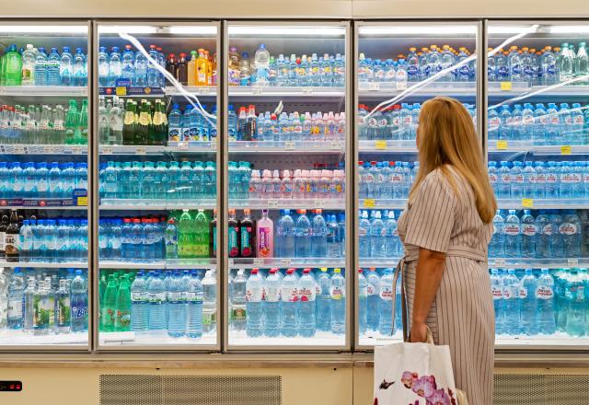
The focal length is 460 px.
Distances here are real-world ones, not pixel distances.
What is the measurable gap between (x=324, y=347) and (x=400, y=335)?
580 millimetres

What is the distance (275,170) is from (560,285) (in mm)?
2076

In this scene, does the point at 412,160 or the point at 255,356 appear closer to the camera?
the point at 255,356

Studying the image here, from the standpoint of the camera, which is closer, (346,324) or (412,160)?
(346,324)

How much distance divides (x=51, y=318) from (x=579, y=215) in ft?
11.9

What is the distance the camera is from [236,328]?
312 centimetres

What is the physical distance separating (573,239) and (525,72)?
1171mm

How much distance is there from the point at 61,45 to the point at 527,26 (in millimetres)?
3100

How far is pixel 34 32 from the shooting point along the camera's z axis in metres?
3.00

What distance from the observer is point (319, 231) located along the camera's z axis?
322 centimetres

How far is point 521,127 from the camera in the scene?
3.10 metres

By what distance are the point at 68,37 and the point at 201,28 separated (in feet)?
3.17

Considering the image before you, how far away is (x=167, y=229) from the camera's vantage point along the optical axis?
10.2 feet

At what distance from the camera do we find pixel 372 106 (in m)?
3.33

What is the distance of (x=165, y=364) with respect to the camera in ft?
8.82

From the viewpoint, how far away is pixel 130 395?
270cm

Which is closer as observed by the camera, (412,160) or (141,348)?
(141,348)

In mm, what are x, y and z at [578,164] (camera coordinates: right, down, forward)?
(1895, -255, 3072)

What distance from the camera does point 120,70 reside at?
3.15 metres

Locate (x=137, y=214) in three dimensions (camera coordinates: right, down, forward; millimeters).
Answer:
(-1106, 81, 3244)

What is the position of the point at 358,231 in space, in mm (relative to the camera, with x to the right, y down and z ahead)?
(389, 176, 2797)
